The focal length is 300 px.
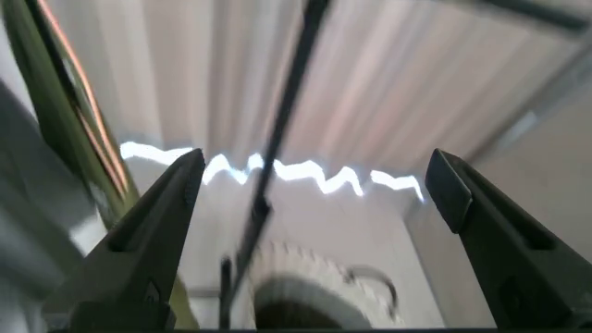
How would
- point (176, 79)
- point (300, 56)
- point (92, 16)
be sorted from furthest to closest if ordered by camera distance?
point (176, 79), point (92, 16), point (300, 56)

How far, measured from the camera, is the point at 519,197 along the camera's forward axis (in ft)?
3.48

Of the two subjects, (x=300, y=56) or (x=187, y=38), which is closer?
(x=300, y=56)

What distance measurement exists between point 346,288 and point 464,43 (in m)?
0.91

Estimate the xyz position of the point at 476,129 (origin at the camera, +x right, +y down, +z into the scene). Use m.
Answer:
(0.861, -0.161, 1.411)

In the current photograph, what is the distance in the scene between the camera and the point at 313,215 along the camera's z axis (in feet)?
4.72

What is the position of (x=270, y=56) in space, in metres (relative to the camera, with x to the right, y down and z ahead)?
(-0.086, -0.371, 1.036)

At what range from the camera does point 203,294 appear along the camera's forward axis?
3.524 feet

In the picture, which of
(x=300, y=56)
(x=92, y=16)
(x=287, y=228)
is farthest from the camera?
(x=287, y=228)

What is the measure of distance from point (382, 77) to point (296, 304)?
86.9cm

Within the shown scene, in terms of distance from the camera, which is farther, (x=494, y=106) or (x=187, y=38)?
(x=494, y=106)

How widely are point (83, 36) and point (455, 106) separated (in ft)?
4.68

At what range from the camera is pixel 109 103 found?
3.798 feet

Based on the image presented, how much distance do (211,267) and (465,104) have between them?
125.8 cm

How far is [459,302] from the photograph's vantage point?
119.9 centimetres

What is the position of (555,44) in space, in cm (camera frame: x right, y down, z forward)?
(95.1, -43.5, 108.4)

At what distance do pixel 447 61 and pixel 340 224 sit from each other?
833mm

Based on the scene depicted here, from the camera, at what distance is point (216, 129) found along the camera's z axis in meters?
1.30

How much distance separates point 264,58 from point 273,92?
14.8cm

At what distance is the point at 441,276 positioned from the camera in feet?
4.25

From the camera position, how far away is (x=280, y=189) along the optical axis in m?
1.48

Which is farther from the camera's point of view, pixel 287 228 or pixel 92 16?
pixel 287 228

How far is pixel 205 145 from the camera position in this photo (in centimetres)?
136.7
